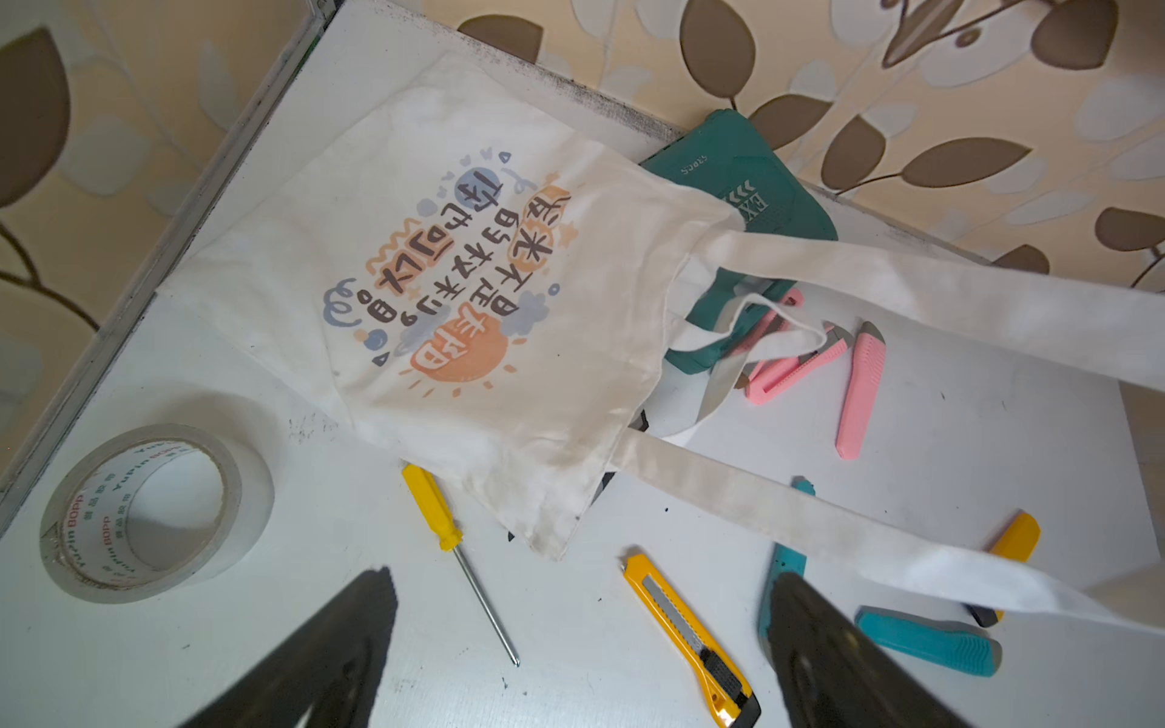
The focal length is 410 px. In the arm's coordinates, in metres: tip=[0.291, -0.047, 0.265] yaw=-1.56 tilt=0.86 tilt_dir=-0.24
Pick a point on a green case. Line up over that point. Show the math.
Green case: at (722, 160)
Going straight down, the gripper lands at: (491, 542)
Offset right in the picture ≈ 0.209 m
Offset up in the picture ≈ 0.353 m
Picture right, in the arm's axes = (cos(yaw), sin(yaw)) = (cos(-1.56), sin(-1.56)) = (0.011, -1.000)
Picture up, in the arm's axes = (-sin(yaw), cos(yaw)) = (1.000, 0.011)
Move = offset right × picture right + offset up × picture up = 0.209 × (0.011, -1.000) + 0.353 × (1.000, 0.011) = (0.355, -0.205) m
Goal = tip + move = (0.291, -0.047) + (0.355, -0.205) = (0.646, -0.252) m
Length of the move = √(0.355² + (-0.205)²) = 0.410 m
Lined up to begin with (within 0.02 m)? 0.410 ≥ 0.02, so no
